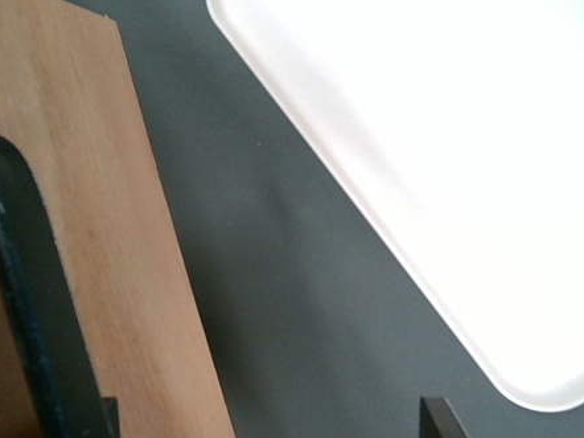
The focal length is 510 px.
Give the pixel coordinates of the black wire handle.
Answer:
(27, 310)

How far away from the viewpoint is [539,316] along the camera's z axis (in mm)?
322

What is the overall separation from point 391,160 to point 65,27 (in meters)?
0.21

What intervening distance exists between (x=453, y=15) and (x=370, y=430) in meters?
0.29

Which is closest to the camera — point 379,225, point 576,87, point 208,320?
point 576,87

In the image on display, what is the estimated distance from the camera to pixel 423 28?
32.8 centimetres

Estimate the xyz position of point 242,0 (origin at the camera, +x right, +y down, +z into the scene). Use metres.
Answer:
(-0.036, -0.157, 0.371)

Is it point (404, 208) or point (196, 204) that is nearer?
point (404, 208)

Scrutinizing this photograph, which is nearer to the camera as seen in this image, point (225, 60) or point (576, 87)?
point (576, 87)

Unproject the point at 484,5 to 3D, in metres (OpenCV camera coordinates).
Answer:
(0.118, -0.131, 0.313)

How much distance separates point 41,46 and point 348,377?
0.29m

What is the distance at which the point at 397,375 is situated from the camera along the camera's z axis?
361 mm

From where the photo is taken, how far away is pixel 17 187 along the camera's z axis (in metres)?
0.11

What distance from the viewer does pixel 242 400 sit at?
41.1 cm

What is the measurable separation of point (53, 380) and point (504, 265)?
0.954ft

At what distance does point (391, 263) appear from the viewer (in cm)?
35.3

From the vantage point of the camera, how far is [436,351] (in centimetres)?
34.9

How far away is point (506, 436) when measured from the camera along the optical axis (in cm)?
33.8
